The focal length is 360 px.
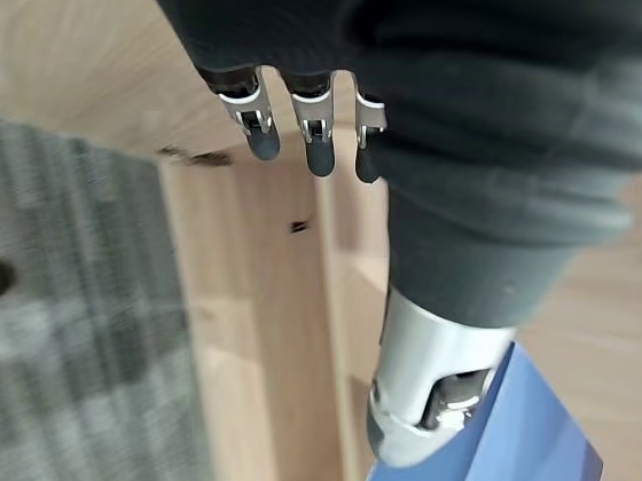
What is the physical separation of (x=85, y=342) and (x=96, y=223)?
198 mm

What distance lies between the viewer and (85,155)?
599 millimetres

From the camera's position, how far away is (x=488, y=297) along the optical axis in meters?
0.066

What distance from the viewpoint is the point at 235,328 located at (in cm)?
67.4

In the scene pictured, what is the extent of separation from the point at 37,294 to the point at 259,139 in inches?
22.87

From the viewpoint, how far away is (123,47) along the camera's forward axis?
11.06 inches

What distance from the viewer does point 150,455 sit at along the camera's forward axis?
2.265ft

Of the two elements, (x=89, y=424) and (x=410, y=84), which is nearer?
(x=410, y=84)

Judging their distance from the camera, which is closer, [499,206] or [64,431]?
[499,206]

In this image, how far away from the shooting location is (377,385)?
8.9 cm

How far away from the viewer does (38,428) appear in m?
0.582

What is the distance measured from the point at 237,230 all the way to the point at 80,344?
31.2cm

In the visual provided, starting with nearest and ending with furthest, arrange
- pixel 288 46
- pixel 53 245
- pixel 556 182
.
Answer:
1. pixel 556 182
2. pixel 288 46
3. pixel 53 245

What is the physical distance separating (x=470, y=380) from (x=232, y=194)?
2.062 feet

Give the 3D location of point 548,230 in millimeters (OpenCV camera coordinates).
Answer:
(37, -2, 57)

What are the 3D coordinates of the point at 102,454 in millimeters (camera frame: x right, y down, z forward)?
(-384, 378, 640)

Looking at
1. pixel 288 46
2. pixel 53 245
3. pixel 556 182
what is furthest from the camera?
pixel 53 245

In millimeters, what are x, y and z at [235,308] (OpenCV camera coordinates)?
(-158, 127, 672)

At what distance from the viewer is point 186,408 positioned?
0.720m

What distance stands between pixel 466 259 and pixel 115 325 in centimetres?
70.3

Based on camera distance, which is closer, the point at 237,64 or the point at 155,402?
the point at 237,64

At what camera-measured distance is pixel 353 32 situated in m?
0.063
